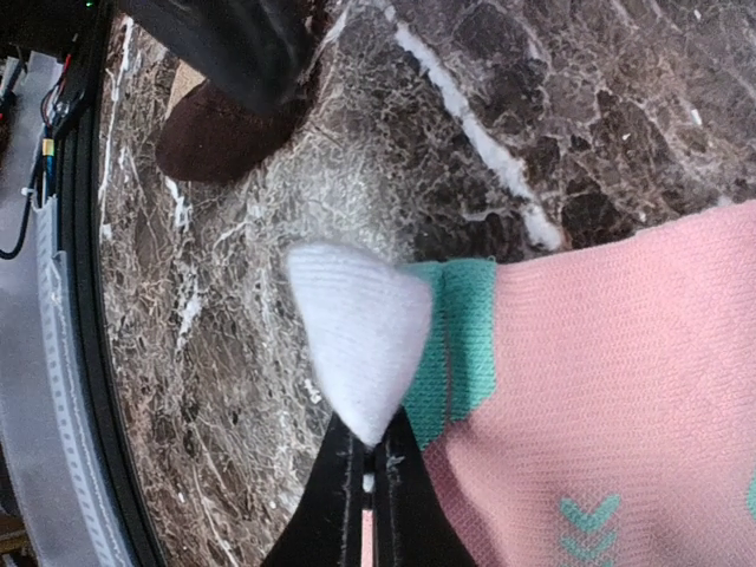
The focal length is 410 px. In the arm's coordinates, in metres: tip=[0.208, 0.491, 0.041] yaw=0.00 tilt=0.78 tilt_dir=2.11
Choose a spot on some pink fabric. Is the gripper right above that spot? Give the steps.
Pink fabric: at (623, 401)
Spot straight below the gripper: (417, 400)
Gap right in the picture: about 0.051 m
Gap up in the picture: about 0.006 m
Picture right, in the arm's axes = (cos(yaw), sin(yaw)) = (cos(0.00), sin(0.00)) = (1.000, 0.000)
Picture up, in the arm's axes = (-sin(yaw), cos(yaw)) = (0.000, 1.000)
Move = gap right * picture right + gap up * picture up = 0.051 * (1.000, 0.000) + 0.006 * (0.000, 1.000) = (0.051, 0.006) m
Target = tip + move = (0.208, 0.491) + (0.051, 0.006) = (0.259, 0.497) m
Distance to move = sqrt(0.051^2 + 0.006^2) = 0.051 m
Lined up (within 0.02 m)? 0.051 >= 0.02, so no
